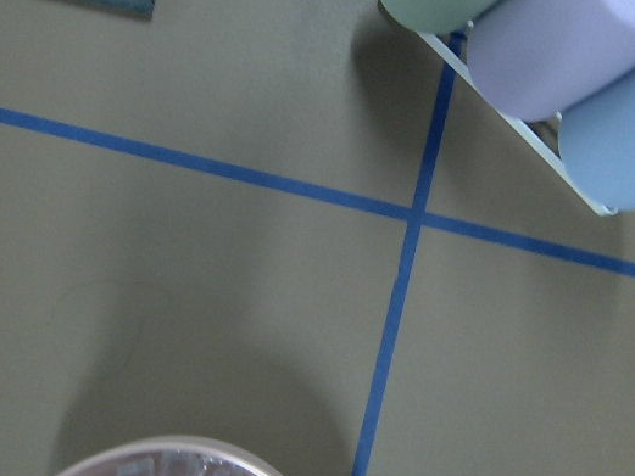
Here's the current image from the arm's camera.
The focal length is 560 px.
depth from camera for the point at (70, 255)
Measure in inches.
The camera is 14.8 in from the point at (70, 255).
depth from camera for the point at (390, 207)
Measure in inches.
The camera is 15.3 in from the point at (390, 207).
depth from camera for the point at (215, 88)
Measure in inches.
The camera is 15.0 in from the point at (215, 88).
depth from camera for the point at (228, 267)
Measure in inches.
The camera is 15.1 in from the point at (228, 267).
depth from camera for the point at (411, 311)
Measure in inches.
The camera is 15.4 in from the point at (411, 311).
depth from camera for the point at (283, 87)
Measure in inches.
The camera is 15.1 in from the point at (283, 87).
